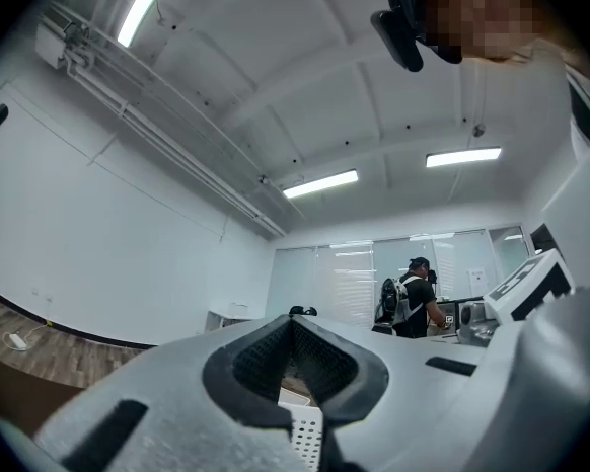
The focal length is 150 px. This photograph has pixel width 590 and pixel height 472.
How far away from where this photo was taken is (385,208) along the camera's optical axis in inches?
109.11

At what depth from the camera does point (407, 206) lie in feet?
8.402

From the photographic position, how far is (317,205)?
3643mm

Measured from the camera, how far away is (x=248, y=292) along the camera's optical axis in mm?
3000

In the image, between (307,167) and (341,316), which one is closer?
(341,316)

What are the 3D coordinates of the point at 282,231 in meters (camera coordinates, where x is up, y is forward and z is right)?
(0.106, 3.489, -0.291)

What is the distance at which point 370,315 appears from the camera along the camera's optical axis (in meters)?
2.111

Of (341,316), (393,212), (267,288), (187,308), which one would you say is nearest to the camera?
(187,308)

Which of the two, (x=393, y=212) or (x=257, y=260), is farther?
(x=257, y=260)

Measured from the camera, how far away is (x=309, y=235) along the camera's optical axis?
3.371 metres

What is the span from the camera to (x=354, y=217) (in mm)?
3034

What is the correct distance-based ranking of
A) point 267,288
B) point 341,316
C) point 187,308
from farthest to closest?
point 267,288
point 341,316
point 187,308

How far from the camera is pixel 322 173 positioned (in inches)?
114.46

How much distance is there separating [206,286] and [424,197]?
4.321 metres

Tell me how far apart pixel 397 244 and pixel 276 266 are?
8.267 ft

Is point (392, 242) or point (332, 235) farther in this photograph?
point (332, 235)

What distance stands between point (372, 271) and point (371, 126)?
2407 millimetres

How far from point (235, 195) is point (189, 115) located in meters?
1.654

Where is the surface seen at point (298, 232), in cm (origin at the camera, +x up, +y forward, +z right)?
(8.4, 356.0, 8.4)

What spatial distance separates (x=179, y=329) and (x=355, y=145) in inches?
163.85

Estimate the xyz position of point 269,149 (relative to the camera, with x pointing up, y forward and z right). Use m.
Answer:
(1.683, 2.711, -0.486)

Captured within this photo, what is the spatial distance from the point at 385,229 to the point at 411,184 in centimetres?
118.4

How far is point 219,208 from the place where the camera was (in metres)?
2.750
